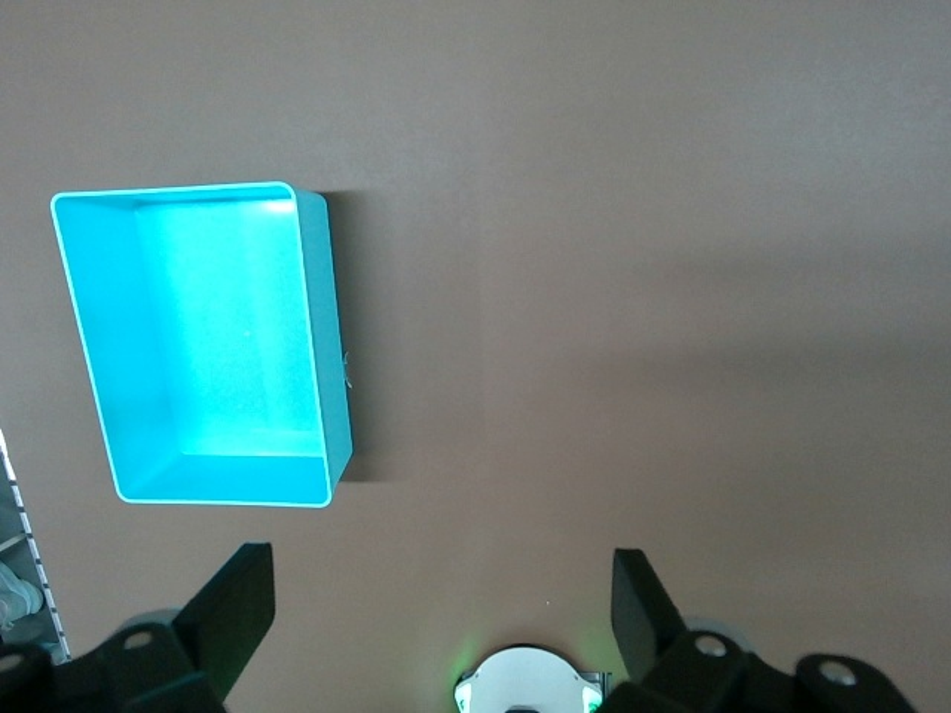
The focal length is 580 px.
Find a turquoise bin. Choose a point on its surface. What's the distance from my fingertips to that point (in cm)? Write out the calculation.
Where the fingertips would meet: at (444, 580), depth ~ 16.4 cm
Turquoise bin: at (202, 293), depth ~ 64.8 cm
Forward = object depth - fingertip depth = 64.8 - 16.4 = 48.4 cm
Right of the fingertips ~ -30.3 cm
Down from the fingertips ~ -14.1 cm
Straight-line distance = sqrt(forward**2 + right**2 + down**2) = sqrt(48.4**2 + (-30.3)**2 + (-14.1)**2) = 58.8 cm
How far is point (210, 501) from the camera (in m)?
0.601
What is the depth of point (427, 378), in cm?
64.7
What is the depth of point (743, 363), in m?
0.606
